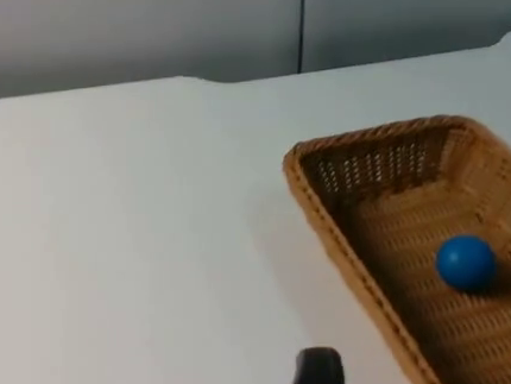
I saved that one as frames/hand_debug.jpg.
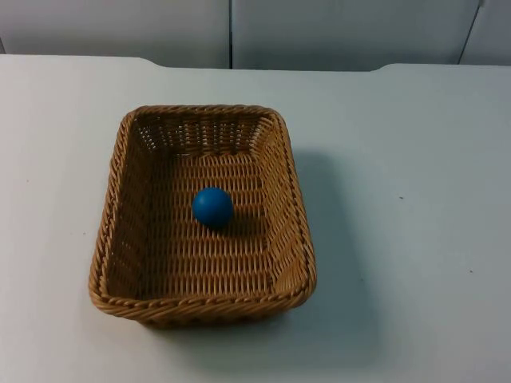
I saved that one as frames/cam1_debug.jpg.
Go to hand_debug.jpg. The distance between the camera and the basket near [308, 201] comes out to 56.9 centimeters.
